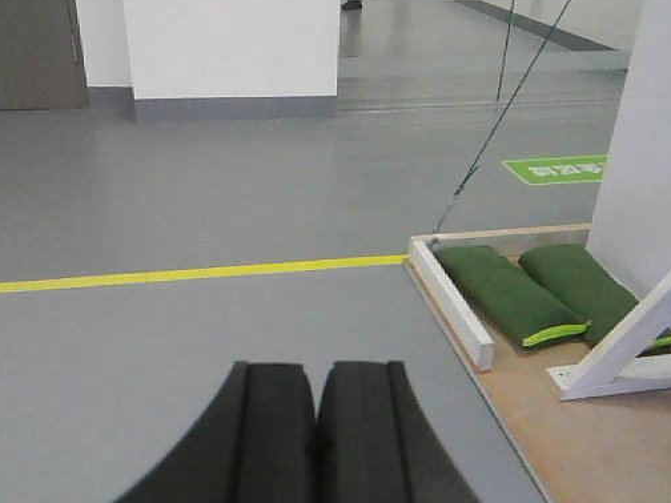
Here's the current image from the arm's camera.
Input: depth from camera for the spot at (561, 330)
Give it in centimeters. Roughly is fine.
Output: 156 cm.
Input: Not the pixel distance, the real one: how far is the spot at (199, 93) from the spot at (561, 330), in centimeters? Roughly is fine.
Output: 209 cm.
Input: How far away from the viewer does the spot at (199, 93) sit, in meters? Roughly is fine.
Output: 3.04 m.
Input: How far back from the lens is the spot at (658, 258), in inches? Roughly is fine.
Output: 65 in.
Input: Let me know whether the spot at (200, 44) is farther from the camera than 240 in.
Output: Nope.
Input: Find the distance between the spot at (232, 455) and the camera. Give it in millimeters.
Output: 109 mm.
